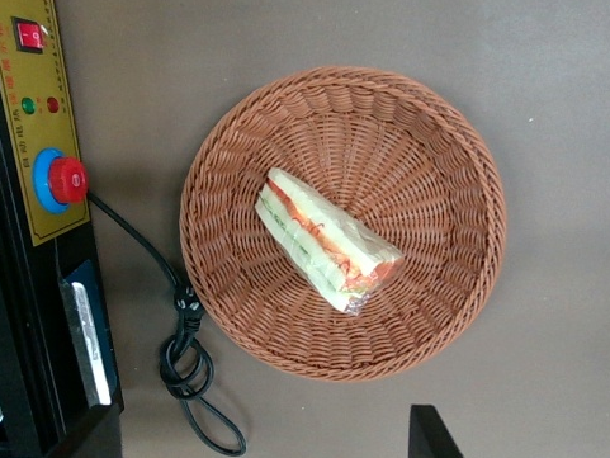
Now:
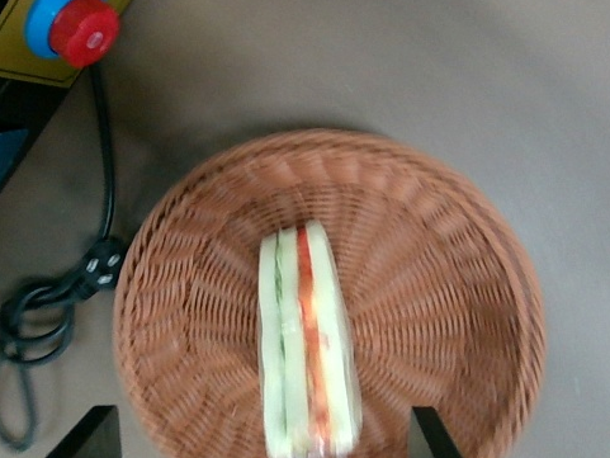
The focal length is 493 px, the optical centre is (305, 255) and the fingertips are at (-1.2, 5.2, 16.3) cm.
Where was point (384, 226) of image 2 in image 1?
[316, 136]
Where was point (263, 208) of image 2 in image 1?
[240, 189]
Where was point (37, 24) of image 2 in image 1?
[43, 196]
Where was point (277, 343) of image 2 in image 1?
[298, 249]
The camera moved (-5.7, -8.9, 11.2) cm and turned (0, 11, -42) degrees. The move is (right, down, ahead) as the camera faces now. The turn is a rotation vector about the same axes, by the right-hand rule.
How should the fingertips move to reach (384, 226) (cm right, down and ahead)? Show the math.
In image 1: (316, 136)
Lens distortion: small
Corrected for the turn = (316, 136) rotated by (0, -11, 42) degrees = (306, 141)
Disparity in y = 141 - 226 = -85 px
Pixels from centre = 141 - 255 = -114 px
Depth = (focal length × move down - pixels from centre × move ahead) / disparity = (493 × (-8.9) - (-114) × 11.2) / (-85) = (-4387.7 - (-1276.8)) / (-85) = -3110.9 / (-85) = 36.6 cm
Right of the camera = (x - centre x) × depth / focal length = (384 - 305) × 36.6 / 493 = 5.9 cm
Down from the camera = (y - centre y) × depth / focal length = (226 - 255) × 36.6 / 493 = -2.2 cm
Offset = (right, down, depth) - fingertips = (5.9, -2.2, 36.6) - (-1.2, 5.2, 16.3) = (7.1, -7.4, 20.3) cm
Between the fingers? no
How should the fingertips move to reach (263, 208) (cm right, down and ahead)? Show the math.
In image 1: (240, 189)
Lens distortion: small
Corrected for the turn = (240, 189) rotated by (0, -11, 42) degrees = (213, 126)
Disparity in y = 126 - 208 = -82 px
Pixels from centre = 126 - 255 = -129 px
Depth = (focal length × move down - pixels from centre × move ahead) / disparity = (493 × (-8.9) - (-129) × 11.2) / (-82) = (-4387.7 - (-1444.8)) / (-82) = -2942.9 / (-82) = 35.9 cm
Right of the camera = (x - centre x) × depth / focal length = (263 - 305) × 35.9 / 493 = -3.1 cm
Down from the camera = (y - centre y) × depth / focal length = (208 - 255) × 35.9 / 493 = -3.4 cm
Offset = (right, down, depth) - fingertips = (-3.1, -3.4, 35.9) - (-1.2, 5.2, 16.3) = (-1.9, -8.6, 19.6) cm
Between the fingers? no
